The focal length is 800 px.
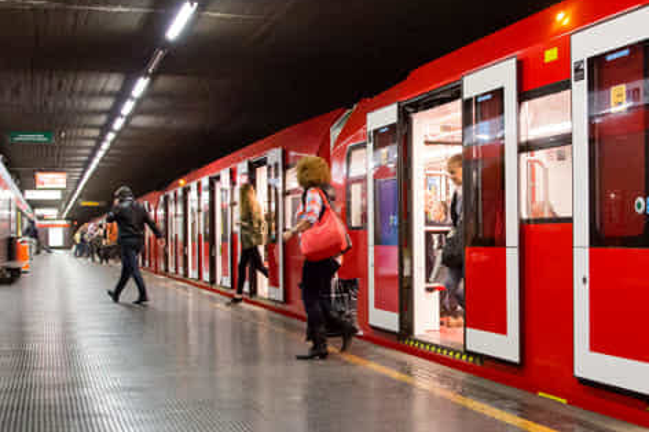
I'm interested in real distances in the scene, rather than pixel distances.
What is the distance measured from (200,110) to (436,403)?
612 inches

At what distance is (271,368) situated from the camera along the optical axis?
6.75 m

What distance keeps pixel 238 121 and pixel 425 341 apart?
1561 centimetres

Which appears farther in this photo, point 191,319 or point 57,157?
point 57,157

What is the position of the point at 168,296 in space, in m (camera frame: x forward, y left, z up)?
(15.75, 2.93, -1.55)

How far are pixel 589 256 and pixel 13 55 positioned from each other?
39.8ft

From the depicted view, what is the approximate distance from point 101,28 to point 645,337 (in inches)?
394

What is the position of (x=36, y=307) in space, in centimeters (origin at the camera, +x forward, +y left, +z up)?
(1327, 450, -146)

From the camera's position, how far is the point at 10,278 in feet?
73.9

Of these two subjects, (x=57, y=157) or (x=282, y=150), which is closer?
(x=282, y=150)

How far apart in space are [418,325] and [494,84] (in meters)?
2.67

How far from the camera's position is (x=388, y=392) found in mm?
5537

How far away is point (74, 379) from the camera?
20.9 ft

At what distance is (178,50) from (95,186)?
33.1 m

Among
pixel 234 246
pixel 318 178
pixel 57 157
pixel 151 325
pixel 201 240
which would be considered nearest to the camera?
pixel 318 178

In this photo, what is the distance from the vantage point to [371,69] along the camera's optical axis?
15694 millimetres

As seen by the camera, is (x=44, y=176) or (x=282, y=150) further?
(x=44, y=176)

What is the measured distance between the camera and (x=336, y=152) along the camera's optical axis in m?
9.68

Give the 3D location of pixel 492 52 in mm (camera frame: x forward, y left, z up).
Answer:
(5971, -1281, 1232)

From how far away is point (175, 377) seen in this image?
634 centimetres

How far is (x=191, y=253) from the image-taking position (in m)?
20.9

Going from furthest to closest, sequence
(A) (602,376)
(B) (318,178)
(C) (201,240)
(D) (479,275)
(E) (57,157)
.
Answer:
(E) (57,157)
(C) (201,240)
(B) (318,178)
(D) (479,275)
(A) (602,376)

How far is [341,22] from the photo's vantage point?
1175 centimetres
